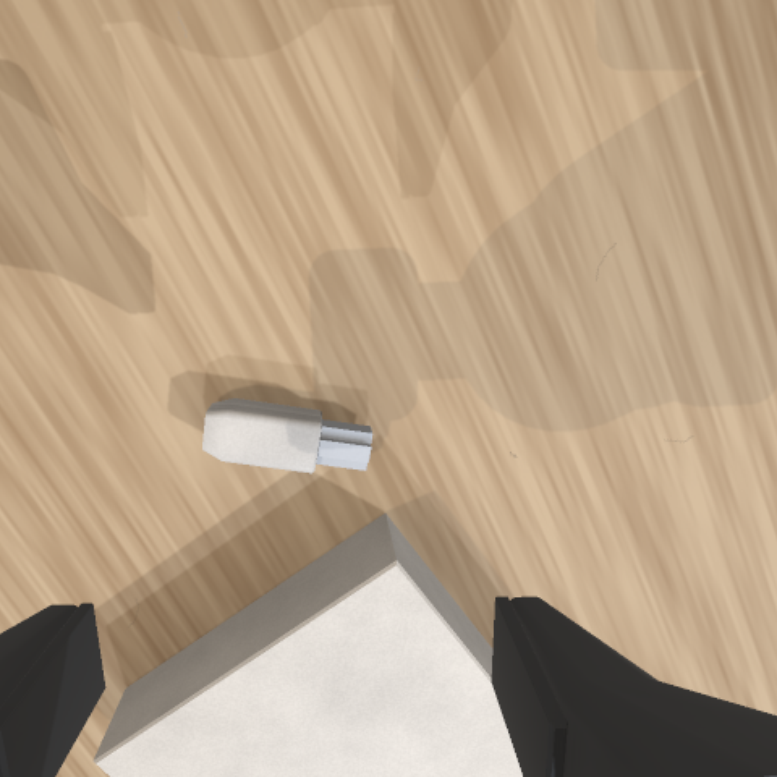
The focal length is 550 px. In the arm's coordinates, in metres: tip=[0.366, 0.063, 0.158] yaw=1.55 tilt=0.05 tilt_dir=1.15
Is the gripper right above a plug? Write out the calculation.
Plug: at (282, 437)
Spot straight below the gripper: (308, 457)
Offset right in the picture ≈ -0.007 m
Offset up in the picture ≈ 0.012 m
Picture right, in the arm's axes = (cos(yaw), sin(yaw)) = (cos(1.55), sin(1.55)) = (0.021, 1.000)
Picture up, in the arm's axes = (-sin(yaw), cos(yaw)) = (-1.000, 0.021)
Move = offset right × picture right + offset up × picture up = -0.007 × (0.021, 1.000) + 0.012 × (-1.000, 0.021) = (-0.012, -0.007) m
Target = tip + move = (0.366, 0.063) + (-0.012, -0.007) = (0.354, 0.056) m
Length of the move = √((-0.012)² + (-0.007)²) = 0.014 m
Lined up (within 0.02 m)? 0.014 < 0.02, so yes
